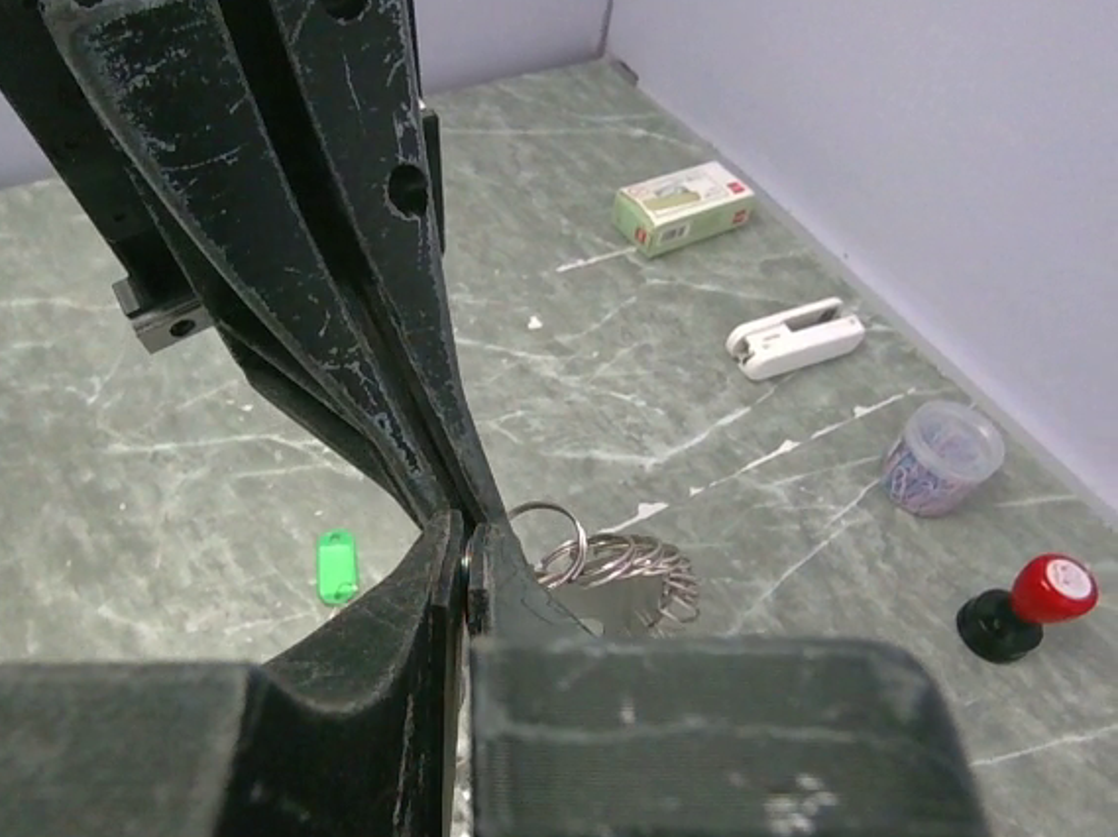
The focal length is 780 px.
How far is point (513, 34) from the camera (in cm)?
80.8
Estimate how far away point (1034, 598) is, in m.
0.420
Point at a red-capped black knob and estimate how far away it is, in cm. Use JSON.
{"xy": [1003, 623], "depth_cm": 44.7}
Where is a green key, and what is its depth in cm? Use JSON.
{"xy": [335, 555], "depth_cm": 46.6}
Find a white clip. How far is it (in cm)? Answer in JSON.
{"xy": [775, 344], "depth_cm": 56.6}
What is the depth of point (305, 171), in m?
0.128
